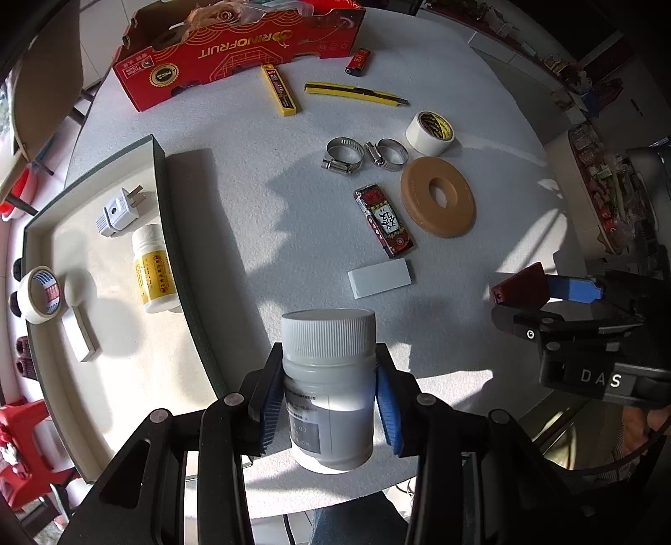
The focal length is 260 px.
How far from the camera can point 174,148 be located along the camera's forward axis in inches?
7.26

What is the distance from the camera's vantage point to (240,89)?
8.04 inches

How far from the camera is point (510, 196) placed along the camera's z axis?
0.24 m

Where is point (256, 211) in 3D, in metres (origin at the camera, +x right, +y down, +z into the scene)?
(-0.057, -0.057, 0.190)

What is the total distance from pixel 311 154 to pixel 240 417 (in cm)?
20.5

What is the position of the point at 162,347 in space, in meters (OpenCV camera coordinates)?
(-0.125, 0.047, 0.160)

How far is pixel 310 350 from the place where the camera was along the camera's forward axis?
0.08 meters

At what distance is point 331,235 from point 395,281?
6.1 centimetres

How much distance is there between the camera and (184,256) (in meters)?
0.17

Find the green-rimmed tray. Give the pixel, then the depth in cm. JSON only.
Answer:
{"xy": [175, 252], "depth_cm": 16.1}

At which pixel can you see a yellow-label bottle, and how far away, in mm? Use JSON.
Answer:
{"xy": [152, 268], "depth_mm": 138}

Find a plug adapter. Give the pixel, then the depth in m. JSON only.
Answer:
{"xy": [118, 211], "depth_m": 0.153}

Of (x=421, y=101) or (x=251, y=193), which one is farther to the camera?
(x=421, y=101)

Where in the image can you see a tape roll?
(39, 299)

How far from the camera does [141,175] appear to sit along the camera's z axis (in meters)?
0.17

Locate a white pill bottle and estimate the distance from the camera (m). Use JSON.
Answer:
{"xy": [328, 385], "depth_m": 0.083}

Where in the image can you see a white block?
(80, 331)

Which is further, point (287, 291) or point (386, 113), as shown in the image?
point (386, 113)

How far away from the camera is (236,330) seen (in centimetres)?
17.5

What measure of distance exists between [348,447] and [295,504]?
0.15 meters

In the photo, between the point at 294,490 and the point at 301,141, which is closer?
the point at 294,490

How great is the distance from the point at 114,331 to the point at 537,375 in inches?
16.75

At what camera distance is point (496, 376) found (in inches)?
8.00
